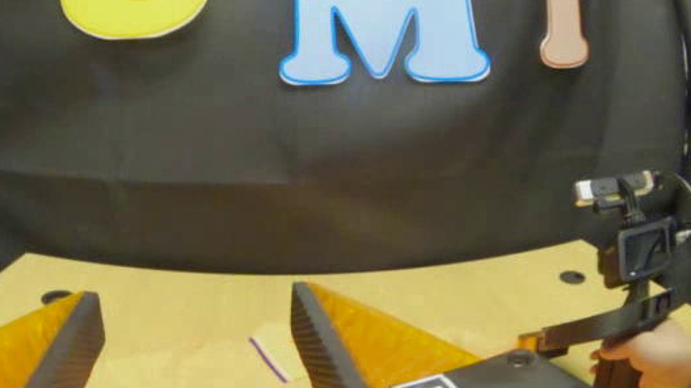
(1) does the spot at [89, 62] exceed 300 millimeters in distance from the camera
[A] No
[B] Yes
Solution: B
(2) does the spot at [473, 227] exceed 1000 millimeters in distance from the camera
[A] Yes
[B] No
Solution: B
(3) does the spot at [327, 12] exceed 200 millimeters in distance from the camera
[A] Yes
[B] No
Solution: A
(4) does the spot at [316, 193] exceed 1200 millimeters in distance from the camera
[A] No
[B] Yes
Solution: A
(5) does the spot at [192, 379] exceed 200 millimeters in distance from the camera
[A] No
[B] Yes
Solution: B
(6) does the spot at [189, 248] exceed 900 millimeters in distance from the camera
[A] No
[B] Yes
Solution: A
